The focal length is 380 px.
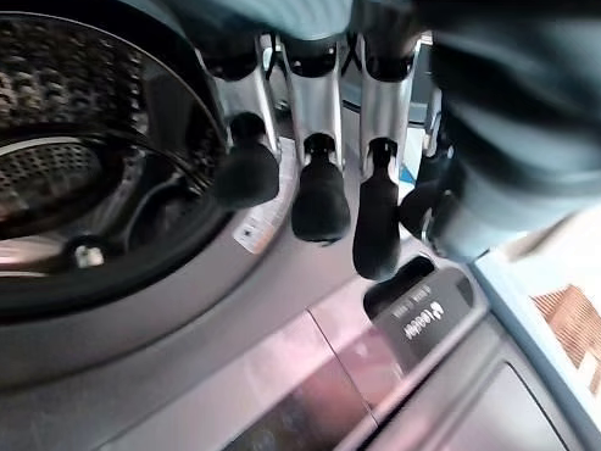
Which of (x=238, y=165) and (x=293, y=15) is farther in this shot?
(x=238, y=165)

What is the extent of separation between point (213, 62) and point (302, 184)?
4.7cm

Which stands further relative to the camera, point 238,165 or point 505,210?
point 238,165

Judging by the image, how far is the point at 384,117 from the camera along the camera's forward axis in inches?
5.24

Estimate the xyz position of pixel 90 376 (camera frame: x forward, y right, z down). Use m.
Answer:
(0.235, -0.126, 0.091)

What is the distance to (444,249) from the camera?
0.350 ft

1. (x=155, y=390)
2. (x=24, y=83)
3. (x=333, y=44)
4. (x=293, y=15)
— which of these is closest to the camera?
(x=293, y=15)

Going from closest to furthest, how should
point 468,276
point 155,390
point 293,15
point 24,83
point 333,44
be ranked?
point 293,15 → point 333,44 → point 155,390 → point 468,276 → point 24,83

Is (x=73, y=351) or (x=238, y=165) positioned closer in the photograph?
(x=238, y=165)

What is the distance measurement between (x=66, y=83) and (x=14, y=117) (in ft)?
0.330

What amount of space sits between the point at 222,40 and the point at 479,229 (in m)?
0.078

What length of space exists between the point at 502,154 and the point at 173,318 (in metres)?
0.250

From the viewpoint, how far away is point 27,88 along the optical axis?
55.5 centimetres

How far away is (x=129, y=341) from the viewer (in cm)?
25.4

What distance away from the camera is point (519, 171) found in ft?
0.233

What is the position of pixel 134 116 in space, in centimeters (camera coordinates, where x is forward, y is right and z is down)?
(60.2, -24.2, -15.9)

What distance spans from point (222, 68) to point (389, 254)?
76mm

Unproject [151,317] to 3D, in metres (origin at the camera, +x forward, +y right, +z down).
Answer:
(0.271, -0.103, 0.065)

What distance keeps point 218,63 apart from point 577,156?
9.5 cm

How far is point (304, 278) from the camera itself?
0.979 ft

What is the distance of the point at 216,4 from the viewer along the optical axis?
0.076 m

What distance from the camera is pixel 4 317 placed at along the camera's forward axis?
252mm

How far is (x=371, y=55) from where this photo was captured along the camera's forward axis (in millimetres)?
114
